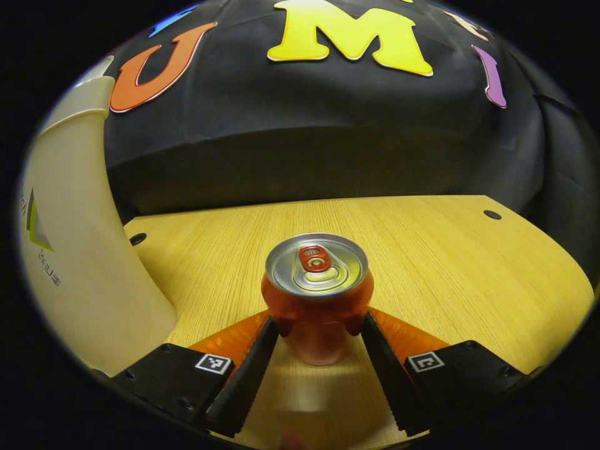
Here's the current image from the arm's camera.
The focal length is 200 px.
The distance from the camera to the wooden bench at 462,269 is 20.0 cm.
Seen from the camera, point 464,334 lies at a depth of 11.7 cm.
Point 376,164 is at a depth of 37.4 cm.
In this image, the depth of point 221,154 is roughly 34.3 cm.
